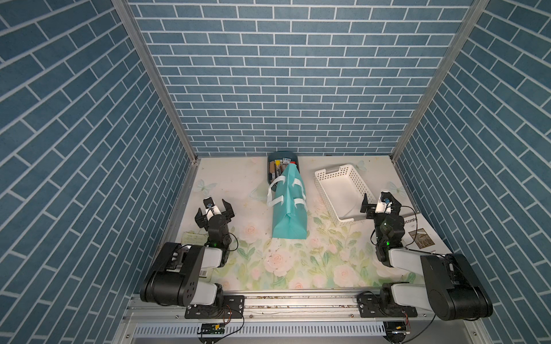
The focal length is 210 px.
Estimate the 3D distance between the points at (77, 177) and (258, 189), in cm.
67.2
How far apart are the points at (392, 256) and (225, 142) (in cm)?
96.9
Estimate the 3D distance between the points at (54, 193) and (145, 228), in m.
0.38
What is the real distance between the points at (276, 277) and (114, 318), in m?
0.55
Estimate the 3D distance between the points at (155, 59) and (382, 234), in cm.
109.0
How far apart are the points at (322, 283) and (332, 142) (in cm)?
72.3
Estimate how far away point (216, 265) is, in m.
0.64
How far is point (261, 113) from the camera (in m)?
1.05
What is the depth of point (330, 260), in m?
0.86
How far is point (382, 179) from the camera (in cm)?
115.6
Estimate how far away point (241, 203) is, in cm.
103.3
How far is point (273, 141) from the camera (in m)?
1.19
